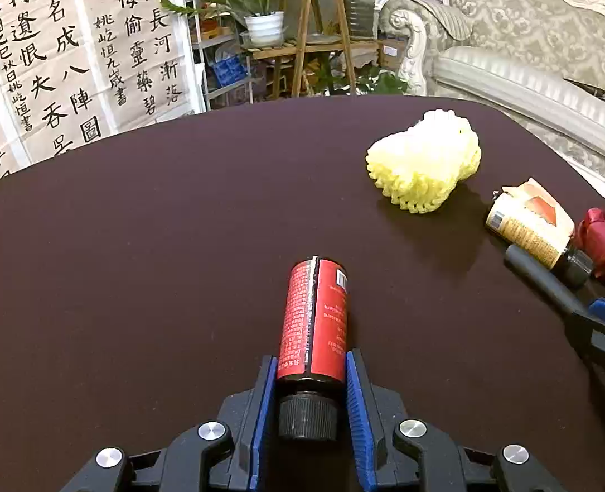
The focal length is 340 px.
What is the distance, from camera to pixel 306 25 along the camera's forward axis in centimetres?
109.6

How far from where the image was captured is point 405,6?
1.318 meters

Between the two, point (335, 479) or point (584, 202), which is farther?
point (584, 202)

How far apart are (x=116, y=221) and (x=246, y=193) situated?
0.289ft

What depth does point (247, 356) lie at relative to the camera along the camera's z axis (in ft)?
0.430

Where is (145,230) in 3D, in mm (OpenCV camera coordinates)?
(-94, -11, 191)

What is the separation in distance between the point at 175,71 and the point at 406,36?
43.77 inches

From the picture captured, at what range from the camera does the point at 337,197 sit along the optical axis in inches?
8.04

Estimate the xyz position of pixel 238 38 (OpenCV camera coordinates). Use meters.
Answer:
(-0.256, -0.838, 1.179)

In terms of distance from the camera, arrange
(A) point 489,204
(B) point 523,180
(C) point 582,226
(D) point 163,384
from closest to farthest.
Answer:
(D) point 163,384 → (C) point 582,226 → (A) point 489,204 → (B) point 523,180

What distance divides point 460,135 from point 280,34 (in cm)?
123.2

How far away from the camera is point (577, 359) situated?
11.8 cm

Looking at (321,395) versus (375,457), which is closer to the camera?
(375,457)

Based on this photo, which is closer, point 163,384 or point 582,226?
point 163,384

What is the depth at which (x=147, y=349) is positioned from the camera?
5.25 inches

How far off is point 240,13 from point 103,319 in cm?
136.8

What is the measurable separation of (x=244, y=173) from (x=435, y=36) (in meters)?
1.597

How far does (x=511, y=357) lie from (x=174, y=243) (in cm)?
17.9

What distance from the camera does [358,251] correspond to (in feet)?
0.562

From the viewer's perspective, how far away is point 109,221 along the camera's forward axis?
200 mm

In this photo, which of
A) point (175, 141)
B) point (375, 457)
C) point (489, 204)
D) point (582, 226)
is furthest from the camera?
point (175, 141)

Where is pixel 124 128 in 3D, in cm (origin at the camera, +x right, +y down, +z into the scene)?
(-56.1, -38.4, 93.2)

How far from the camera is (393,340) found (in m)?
0.134
